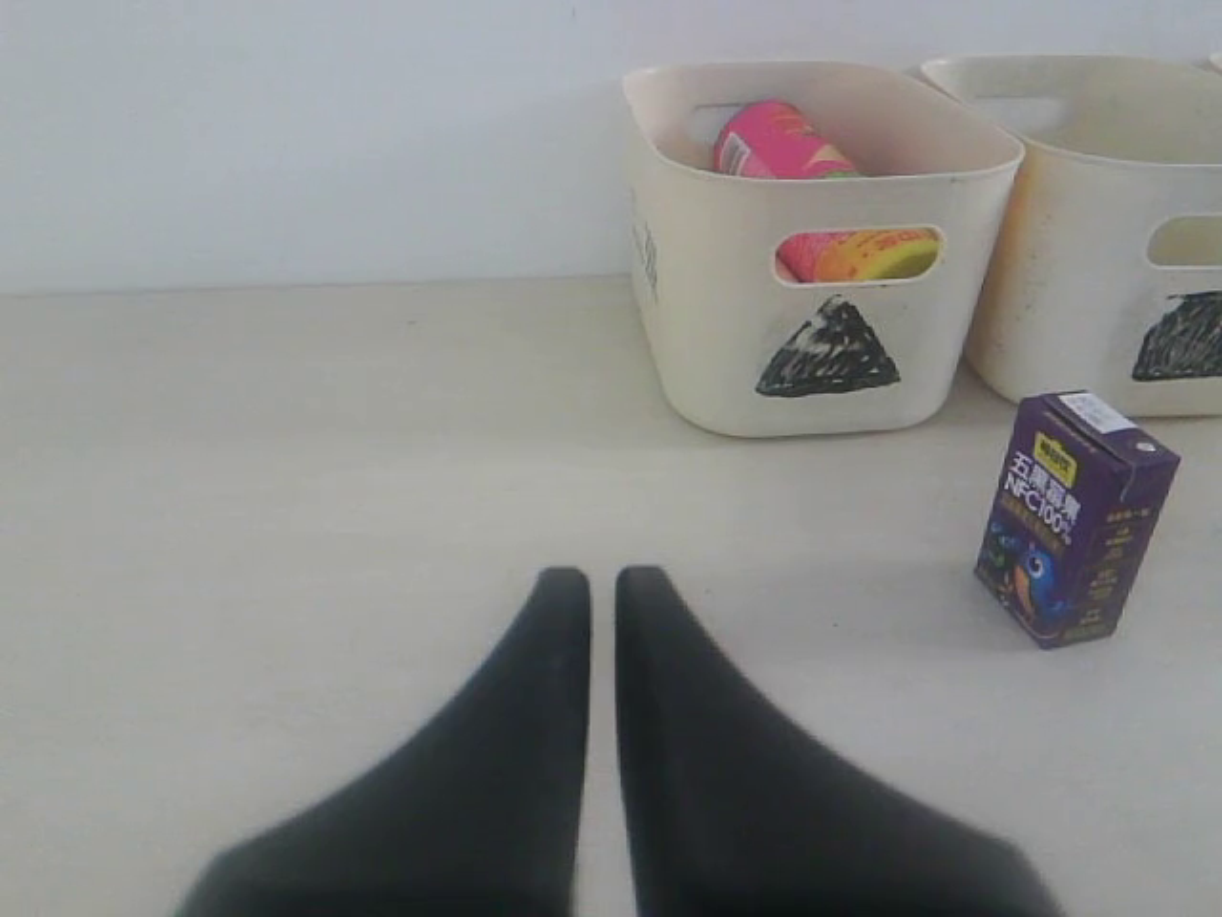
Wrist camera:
Input: distance camera the purple carton at (1072, 518)
In cm, please.
Output: 34.5
